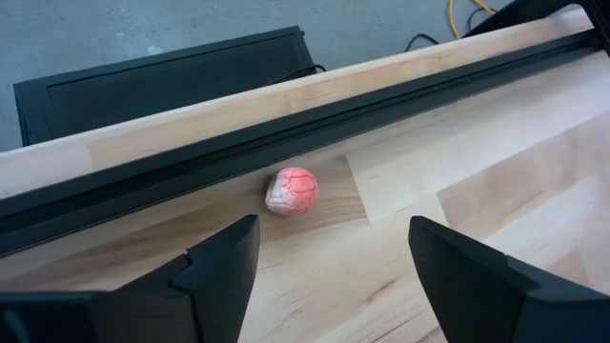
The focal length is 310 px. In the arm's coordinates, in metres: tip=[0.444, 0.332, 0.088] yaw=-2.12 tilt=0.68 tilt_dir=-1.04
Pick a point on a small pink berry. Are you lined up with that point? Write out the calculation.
Small pink berry: at (292, 191)
Where the gripper would land if lowered straight down: (283, 236)
Gap right in the image ≈ -0.003 m
Gap up in the image ≈ 0.020 m
Image right, in the arm's axes = (cos(yaw), sin(yaw)) = (cos(-2.12), sin(-2.12)) = (-0.522, -0.853)
Image up, in the arm's axes = (-sin(yaw), cos(yaw)) = (0.853, -0.522)
Move = gap right · image right + gap up · image up = -0.003 · (-0.522, -0.853) + 0.020 · (0.853, -0.522) = (0.019, -0.008) m
Goal = tip + move = (0.444, 0.332) + (0.019, -0.008) = (0.463, 0.324) m
Length of the move = √(0.019² + (-0.008)²) = 0.021 m
Lined up (within 0.02 m)? 0.021 ≥ 0.02, so no
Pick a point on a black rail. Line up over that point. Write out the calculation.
Black rail: at (285, 133)
Where the gripper would land if lowered straight down: (283, 236)
Gap right in the image ≈ -0.007 m
Gap up in the image ≈ 0.050 m
Image right, in the arm's axes = (cos(yaw), sin(yaw)) = (cos(-2.12), sin(-2.12)) = (-0.522, -0.853)
Image up, in the arm's axes = (-sin(yaw), cos(yaw)) = (0.853, -0.522)
Move = gap right · image right + gap up · image up = -0.007 · (-0.522, -0.853) + 0.050 · (0.853, -0.522) = (0.046, -0.020) m
Goal = tip + move = (0.444, 0.332) + (0.046, -0.020) = (0.490, 0.312) m
Length of the move = √(0.046² + (-0.020)²) = 0.050 m
Lined up before the move (within 0.02 m)? 0.050 ≥ 0.02, so no
